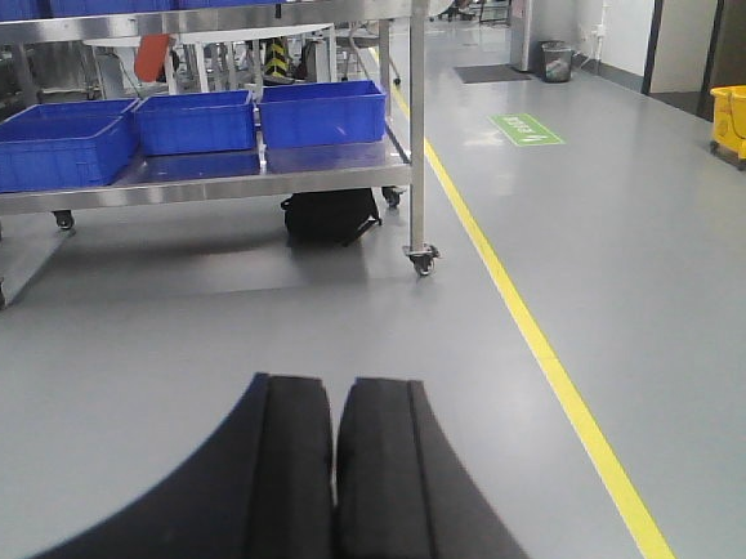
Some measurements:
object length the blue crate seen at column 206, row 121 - 40 cm
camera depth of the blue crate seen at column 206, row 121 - 224 cm
